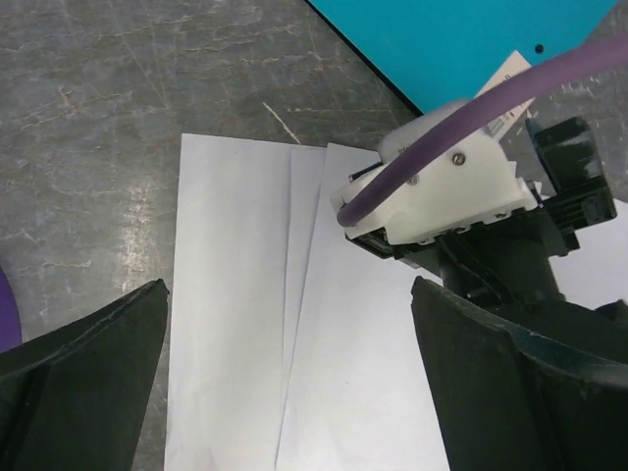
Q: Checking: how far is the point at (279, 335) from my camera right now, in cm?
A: 36.4 cm
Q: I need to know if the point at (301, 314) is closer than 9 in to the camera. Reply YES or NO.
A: NO
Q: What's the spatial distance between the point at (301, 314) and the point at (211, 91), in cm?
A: 19.6 cm
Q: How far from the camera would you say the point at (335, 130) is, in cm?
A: 35.3 cm
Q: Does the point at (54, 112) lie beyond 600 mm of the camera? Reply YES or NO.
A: NO
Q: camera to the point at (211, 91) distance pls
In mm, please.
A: 327 mm
